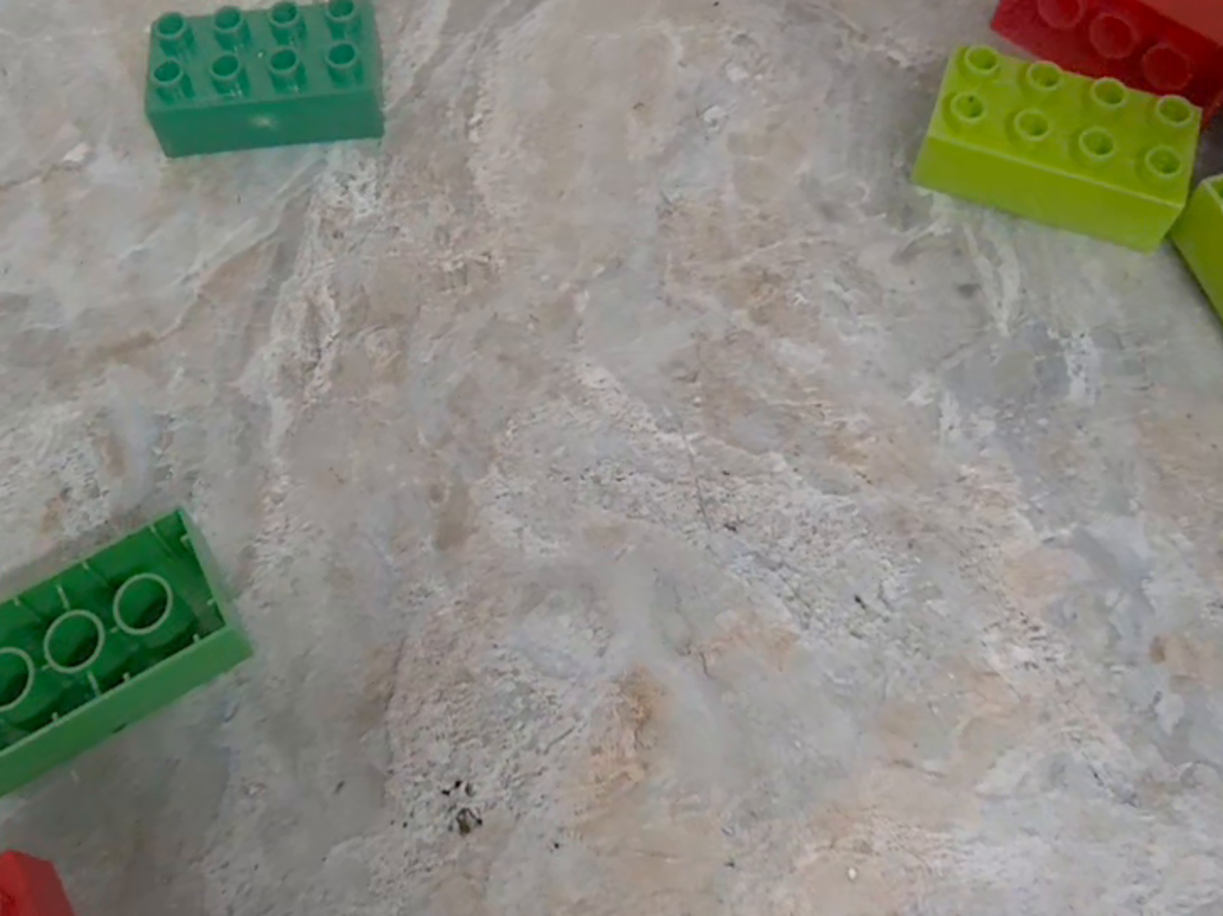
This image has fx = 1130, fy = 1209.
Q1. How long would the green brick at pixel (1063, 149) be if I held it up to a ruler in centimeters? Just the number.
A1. 6.1

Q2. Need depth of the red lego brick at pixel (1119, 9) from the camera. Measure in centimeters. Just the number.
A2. 28.9

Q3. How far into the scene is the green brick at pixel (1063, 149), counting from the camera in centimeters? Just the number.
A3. 28.1

